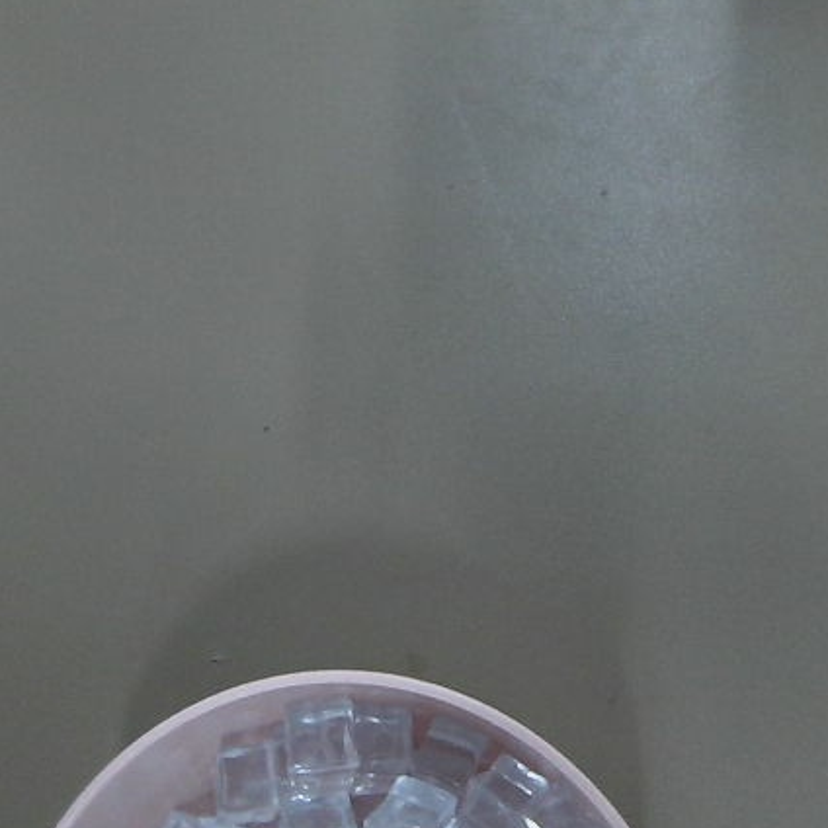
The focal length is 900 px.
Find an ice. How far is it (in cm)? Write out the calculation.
Pixel: (381, 727)
Opposite edges: (356, 747), (411, 747)
Size in pixels = 411 - 356 = 55 px
Actual size: about 1.8 cm
Distance from the camera = focal length * actual size / size in pixels = 900 * 1.8 / 55 = 29.5 cm
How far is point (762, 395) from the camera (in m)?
0.359
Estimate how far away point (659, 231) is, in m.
0.378
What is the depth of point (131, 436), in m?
0.387
